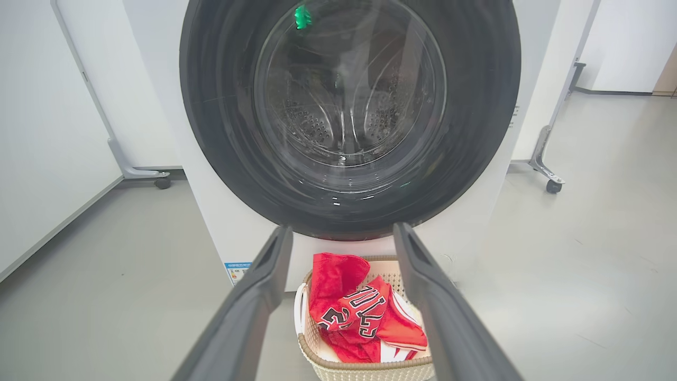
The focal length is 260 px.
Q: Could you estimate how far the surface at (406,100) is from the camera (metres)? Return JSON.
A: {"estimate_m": 0.423}
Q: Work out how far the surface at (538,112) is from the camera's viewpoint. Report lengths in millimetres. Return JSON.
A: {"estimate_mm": 1012}
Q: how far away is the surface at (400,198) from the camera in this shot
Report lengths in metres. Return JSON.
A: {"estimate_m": 0.450}
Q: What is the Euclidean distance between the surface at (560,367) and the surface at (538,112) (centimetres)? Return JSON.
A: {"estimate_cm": 91.7}
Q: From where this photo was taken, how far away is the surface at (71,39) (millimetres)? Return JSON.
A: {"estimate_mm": 791}
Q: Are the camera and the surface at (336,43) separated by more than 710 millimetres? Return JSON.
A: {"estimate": false}
